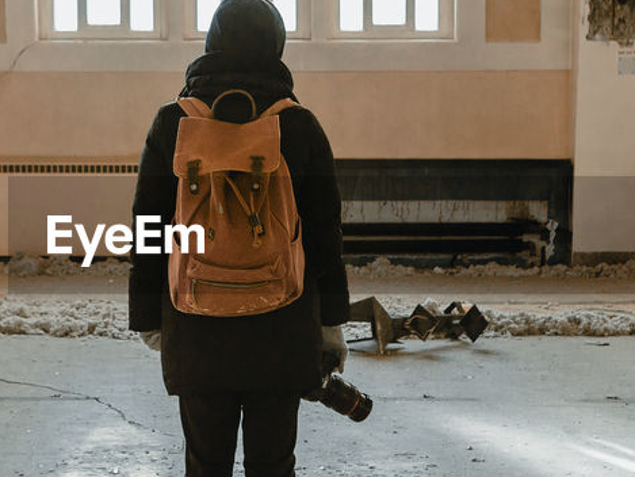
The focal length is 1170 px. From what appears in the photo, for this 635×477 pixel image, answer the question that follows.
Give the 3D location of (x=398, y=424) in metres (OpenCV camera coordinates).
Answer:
(0.32, 0.74, 4.71)

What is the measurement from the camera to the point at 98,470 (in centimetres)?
395

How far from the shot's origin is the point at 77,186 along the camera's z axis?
33.3 ft

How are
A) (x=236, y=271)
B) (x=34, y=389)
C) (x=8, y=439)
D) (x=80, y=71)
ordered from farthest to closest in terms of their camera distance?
(x=80, y=71), (x=34, y=389), (x=8, y=439), (x=236, y=271)

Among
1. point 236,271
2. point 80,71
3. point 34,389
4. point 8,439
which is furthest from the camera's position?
point 80,71

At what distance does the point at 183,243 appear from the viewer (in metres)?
2.56

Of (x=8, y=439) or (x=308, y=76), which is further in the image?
(x=308, y=76)

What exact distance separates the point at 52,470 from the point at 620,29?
751 cm

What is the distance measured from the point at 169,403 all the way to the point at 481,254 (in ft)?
19.4

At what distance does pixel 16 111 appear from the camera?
33.3ft

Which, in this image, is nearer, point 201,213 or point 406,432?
point 201,213

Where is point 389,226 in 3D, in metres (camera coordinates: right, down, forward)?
(0.63, -0.10, 10.38)

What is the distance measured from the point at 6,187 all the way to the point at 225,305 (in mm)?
7994

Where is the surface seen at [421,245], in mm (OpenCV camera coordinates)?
(913, 65, 10408)

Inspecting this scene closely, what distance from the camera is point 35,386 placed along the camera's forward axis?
17.6 feet

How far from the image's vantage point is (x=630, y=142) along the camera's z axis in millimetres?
10207

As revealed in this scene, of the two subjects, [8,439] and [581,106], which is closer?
[8,439]

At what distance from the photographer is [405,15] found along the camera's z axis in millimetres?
10497

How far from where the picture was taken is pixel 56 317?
7.18m

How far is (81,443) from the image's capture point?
170 inches

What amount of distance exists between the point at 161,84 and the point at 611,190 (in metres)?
4.00

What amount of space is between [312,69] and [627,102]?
8.91 feet

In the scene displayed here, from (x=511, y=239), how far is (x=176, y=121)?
319 inches
